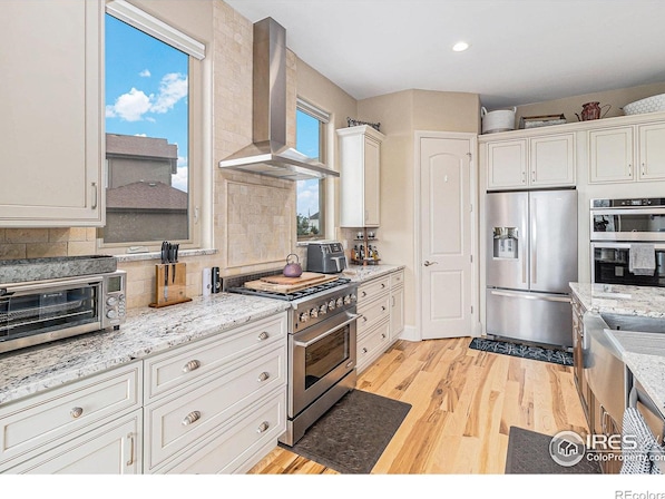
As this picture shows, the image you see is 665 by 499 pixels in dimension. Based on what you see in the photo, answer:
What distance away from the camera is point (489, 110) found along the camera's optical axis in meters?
4.64

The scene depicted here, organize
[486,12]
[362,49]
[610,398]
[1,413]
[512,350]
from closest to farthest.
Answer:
[1,413], [610,398], [486,12], [362,49], [512,350]

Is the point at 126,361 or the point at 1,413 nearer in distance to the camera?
the point at 1,413

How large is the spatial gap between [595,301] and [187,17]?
307 centimetres

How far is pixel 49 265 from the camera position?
1.24 metres

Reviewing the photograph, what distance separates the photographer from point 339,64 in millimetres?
3392

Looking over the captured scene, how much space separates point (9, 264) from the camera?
1.18 metres

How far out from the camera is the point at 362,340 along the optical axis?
120 inches

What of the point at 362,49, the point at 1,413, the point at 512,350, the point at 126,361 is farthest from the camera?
the point at 512,350

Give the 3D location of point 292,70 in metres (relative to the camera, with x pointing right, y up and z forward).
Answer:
(-0.36, 1.60, 3.10)

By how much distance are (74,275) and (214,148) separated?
4.37ft

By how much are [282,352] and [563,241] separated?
3.24 metres

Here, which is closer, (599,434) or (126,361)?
(126,361)

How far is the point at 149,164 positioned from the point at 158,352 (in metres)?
1.29

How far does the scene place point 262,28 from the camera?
8.59 ft

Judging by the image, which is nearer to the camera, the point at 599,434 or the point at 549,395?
the point at 599,434

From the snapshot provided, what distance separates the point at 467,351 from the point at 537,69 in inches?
116

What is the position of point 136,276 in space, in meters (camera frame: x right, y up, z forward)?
(-1.09, -0.15, 1.91)

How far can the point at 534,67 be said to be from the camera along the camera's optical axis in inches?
136

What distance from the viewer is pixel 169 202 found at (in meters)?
2.24

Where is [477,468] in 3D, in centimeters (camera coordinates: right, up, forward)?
(78, -119, 188)

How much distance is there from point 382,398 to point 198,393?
157 cm

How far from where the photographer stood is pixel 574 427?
7.48 ft
